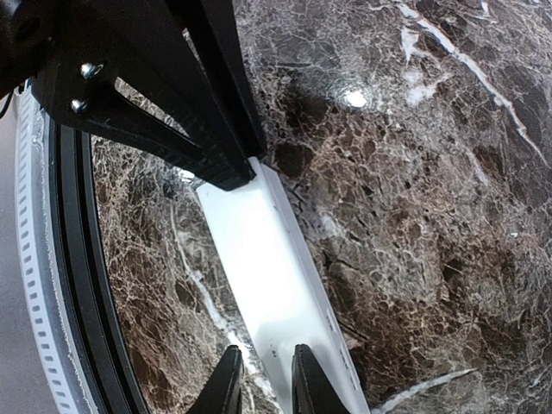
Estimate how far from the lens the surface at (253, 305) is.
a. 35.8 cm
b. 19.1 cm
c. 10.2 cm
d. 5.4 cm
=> c
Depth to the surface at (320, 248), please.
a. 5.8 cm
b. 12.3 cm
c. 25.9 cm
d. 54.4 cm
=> b
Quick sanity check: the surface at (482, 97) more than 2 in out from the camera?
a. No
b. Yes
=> b
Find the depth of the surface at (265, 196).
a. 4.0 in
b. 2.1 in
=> a
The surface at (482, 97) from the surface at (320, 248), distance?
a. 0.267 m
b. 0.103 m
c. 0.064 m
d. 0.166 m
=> b
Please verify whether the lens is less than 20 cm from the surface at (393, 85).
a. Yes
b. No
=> a
